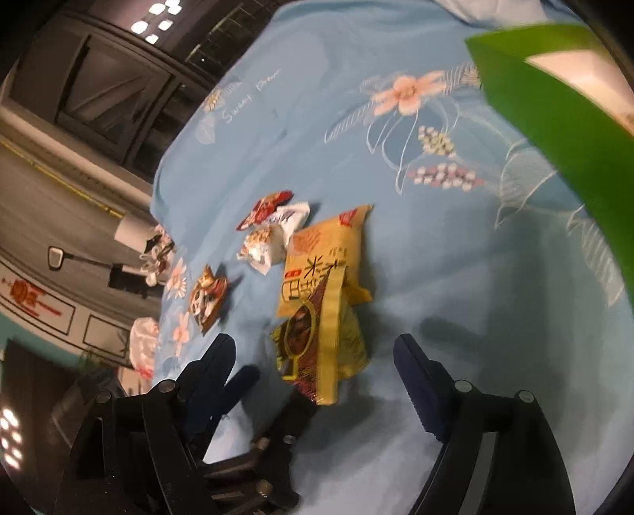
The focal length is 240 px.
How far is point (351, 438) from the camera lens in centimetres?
12.5

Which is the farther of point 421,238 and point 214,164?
point 214,164

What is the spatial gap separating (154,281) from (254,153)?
52.5 cm

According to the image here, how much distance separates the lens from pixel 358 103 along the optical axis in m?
0.286

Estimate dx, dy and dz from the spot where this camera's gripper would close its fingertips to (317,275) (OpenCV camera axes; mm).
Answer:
(1, -34, 36)

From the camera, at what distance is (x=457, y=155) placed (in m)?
0.152

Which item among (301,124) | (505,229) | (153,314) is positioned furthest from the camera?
(153,314)

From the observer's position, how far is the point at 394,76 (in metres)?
0.254

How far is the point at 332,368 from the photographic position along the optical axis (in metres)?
0.108

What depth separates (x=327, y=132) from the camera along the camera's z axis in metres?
0.307

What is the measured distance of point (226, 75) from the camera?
416 mm

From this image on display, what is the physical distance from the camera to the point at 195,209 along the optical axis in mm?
579

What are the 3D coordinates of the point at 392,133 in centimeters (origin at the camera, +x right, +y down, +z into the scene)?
(7.9, -14.2, 21.5)

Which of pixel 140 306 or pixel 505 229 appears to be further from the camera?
pixel 140 306

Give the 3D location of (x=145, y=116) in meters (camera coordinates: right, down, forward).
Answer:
(-0.837, -0.761, 0.802)

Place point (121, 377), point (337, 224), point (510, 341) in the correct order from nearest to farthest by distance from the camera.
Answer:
point (510, 341), point (337, 224), point (121, 377)

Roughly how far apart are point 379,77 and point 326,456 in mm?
458

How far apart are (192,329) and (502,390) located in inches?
15.76

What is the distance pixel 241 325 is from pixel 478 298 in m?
0.231

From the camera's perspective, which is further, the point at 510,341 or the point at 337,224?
the point at 337,224

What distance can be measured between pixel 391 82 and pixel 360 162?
0.164 m

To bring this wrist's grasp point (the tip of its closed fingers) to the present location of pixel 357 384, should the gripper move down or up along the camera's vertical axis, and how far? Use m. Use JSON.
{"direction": "down", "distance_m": 0.035}

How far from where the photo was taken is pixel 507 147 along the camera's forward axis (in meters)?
0.120

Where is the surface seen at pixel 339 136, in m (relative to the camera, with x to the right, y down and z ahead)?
(0.031, -0.174, 0.281)

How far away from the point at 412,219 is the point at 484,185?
0.196 feet

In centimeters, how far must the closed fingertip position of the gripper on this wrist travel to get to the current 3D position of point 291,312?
4.9

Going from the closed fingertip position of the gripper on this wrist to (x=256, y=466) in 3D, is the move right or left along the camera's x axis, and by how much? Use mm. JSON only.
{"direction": "left", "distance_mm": 28}
